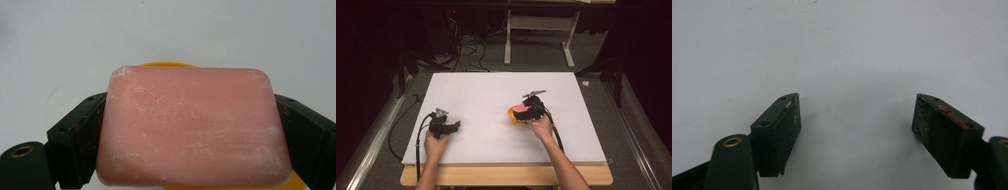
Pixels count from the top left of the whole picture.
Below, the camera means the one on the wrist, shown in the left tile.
what is distance between the spot at <175, 175> and the spot at <287, 31>
Give it in cm. Just the number. -> 21.3
Work out how far the spot at <6, 113> is from the spot at <12, 3>. Give it in cm. Just the number. -> 16.9
Let me know the depth of the spot at <210, 31>. Give it in cm. Just the number. -> 21.4
distance from camera to the spot at <175, 175> in cm? Just the number. -> 6.7
What's the 3D distance the spot at <210, 31> to the spot at <76, 67> in cm? Just the number. -> 15.5
depth from camera for the spot at <76, 67>
Give it in cm. Just the number. -> 20.8
